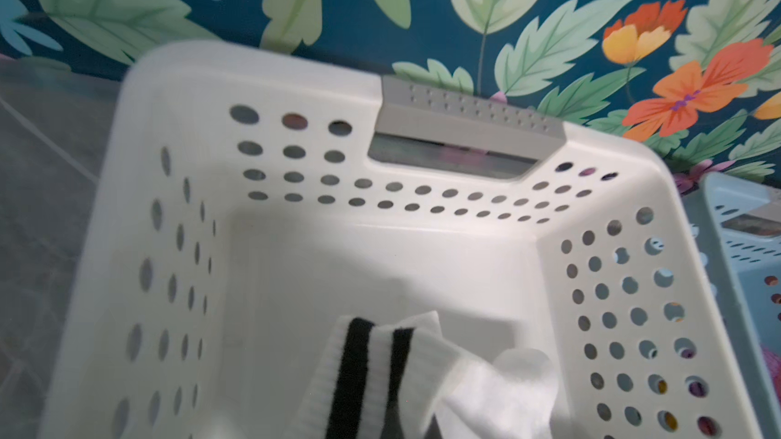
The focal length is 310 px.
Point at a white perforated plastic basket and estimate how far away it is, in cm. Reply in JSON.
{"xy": [218, 280], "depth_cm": 13.2}
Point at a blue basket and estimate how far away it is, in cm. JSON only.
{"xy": [744, 227], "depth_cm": 20.8}
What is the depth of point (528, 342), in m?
0.184
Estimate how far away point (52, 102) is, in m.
0.141
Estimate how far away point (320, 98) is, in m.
0.095
